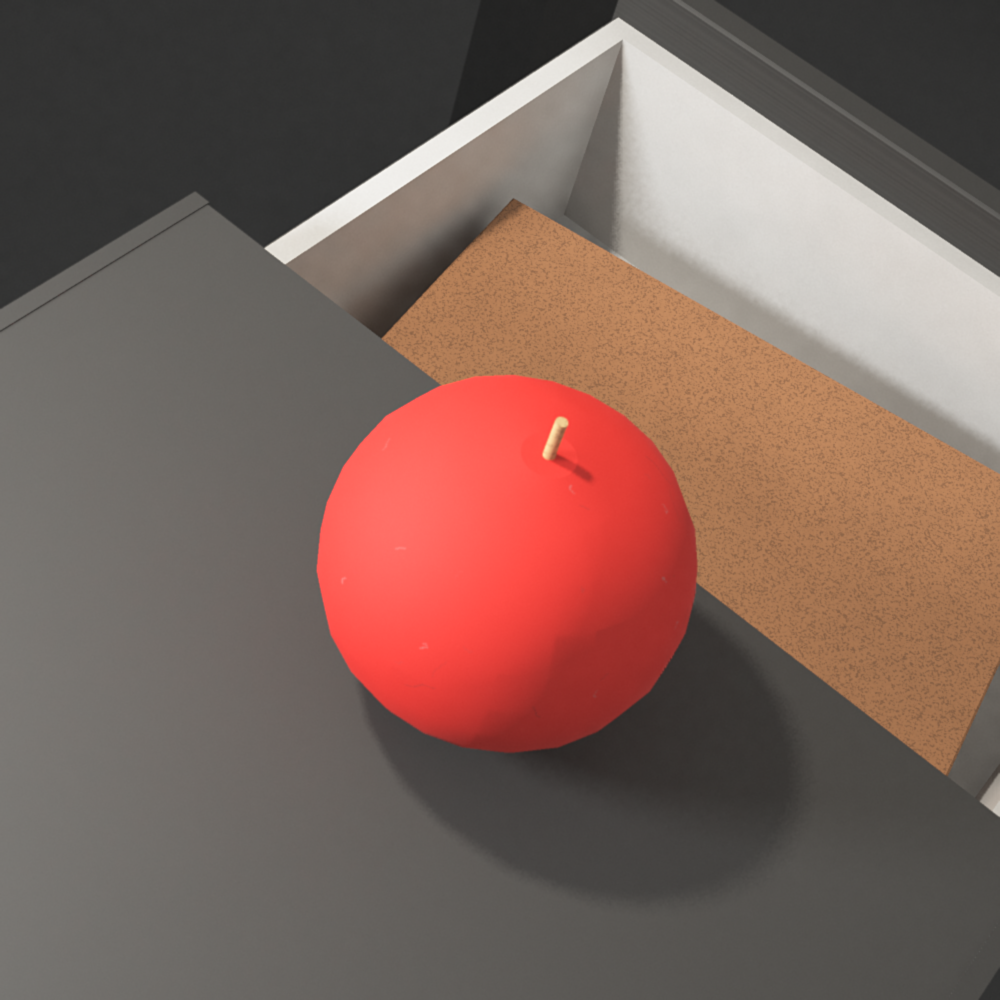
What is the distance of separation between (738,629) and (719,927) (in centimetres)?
7.8

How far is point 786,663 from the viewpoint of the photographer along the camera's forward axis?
42.3 centimetres

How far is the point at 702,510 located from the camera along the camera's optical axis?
0.529m

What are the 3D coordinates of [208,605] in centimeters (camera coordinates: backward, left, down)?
(-39.7, 6.5, 2.3)

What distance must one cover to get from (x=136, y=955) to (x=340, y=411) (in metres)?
0.148

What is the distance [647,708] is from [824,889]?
0.056 meters

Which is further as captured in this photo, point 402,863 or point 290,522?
point 290,522

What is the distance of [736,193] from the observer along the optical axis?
60.6 centimetres

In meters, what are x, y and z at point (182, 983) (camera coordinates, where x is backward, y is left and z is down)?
(-0.344, 0.061, 0.093)

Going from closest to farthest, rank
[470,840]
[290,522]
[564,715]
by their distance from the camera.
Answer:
1. [564,715]
2. [470,840]
3. [290,522]

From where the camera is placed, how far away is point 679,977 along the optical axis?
0.367 meters

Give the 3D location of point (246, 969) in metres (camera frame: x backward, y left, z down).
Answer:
(-0.348, 0.049, 0.092)

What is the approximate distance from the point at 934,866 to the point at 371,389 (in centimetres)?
17.6

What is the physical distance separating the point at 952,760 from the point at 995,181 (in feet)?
6.888

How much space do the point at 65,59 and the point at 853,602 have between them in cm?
187.7

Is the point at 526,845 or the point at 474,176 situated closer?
the point at 526,845

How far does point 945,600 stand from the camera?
1.735 feet

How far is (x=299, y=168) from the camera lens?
2.165 meters

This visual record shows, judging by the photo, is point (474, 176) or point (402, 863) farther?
point (474, 176)

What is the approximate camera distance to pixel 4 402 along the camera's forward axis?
0.419 m

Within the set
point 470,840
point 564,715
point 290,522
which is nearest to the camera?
point 564,715

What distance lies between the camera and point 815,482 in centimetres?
54.6

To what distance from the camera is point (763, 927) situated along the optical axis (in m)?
0.379
